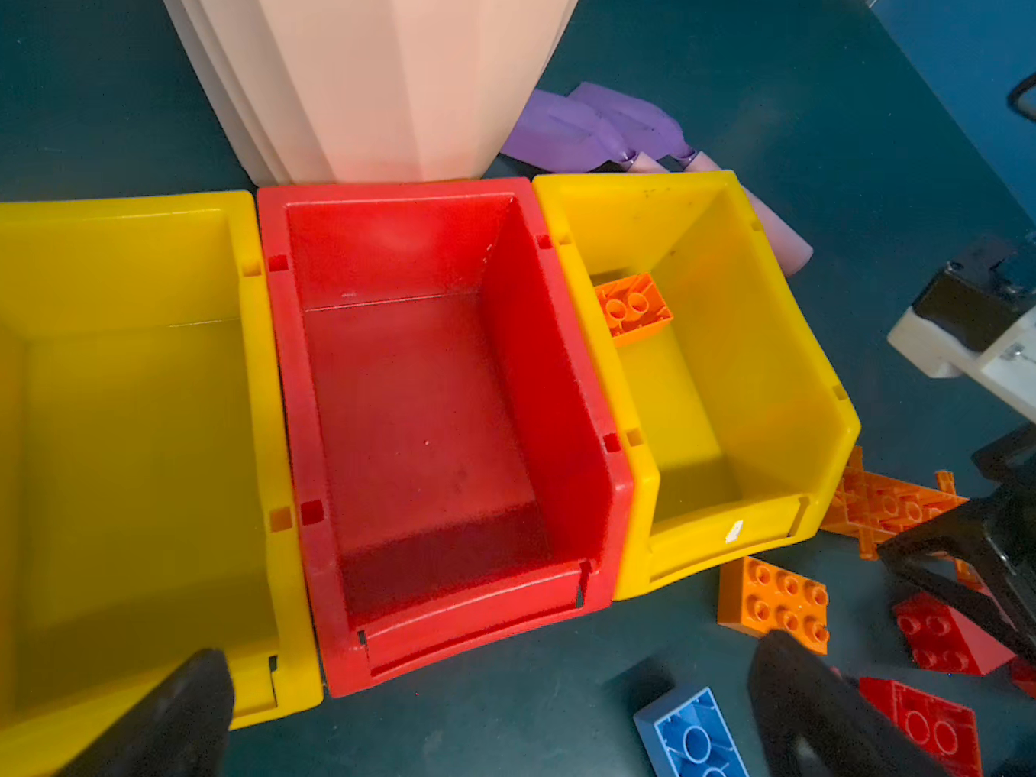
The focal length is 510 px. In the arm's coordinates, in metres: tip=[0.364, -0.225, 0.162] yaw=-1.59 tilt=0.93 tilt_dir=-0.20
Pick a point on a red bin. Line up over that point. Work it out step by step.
Red bin: at (553, 383)
Spot straight below the gripper: (408, 640)
Gap right in the picture: about 0.056 m
Gap up in the picture: about 0.093 m
Picture right, in the arm's axes = (cos(yaw), sin(yaw)) = (cos(-1.59), sin(-1.59)) = (-0.019, -1.000)
Picture up, in the arm's axes = (-sin(yaw), cos(yaw)) = (1.000, -0.019)
Move = gap right * picture right + gap up * picture up = 0.056 * (-0.019, -1.000) + 0.093 * (1.000, -0.019) = (0.092, -0.058) m
New position = tip + move = (0.364, -0.225) + (0.092, -0.058) = (0.456, -0.283) m
Length of the move = sqrt(0.092^2 + (-0.058)^2) = 0.109 m
Lined up before moving (within 0.02 m)? 0.109 >= 0.02, so no
